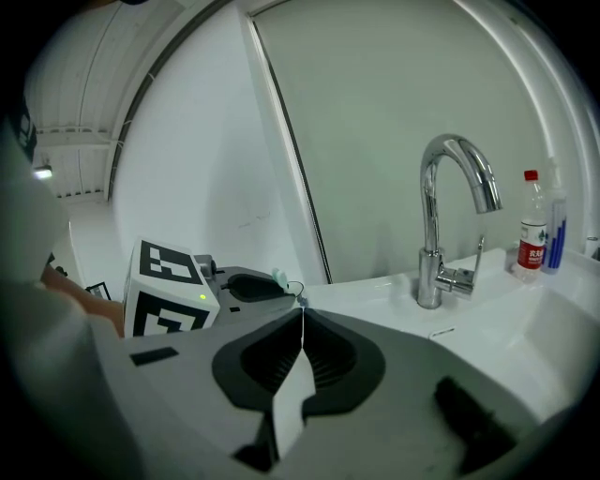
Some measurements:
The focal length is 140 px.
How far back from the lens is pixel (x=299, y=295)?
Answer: 9.5 inches
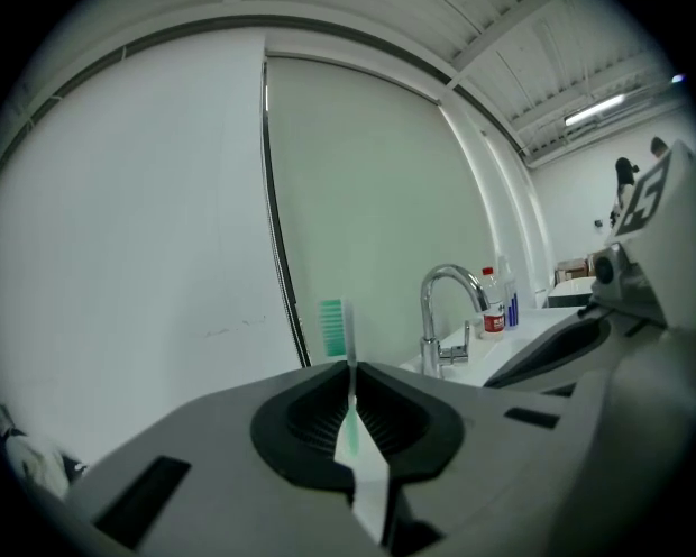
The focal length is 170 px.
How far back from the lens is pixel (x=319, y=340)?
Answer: 18.5 inches
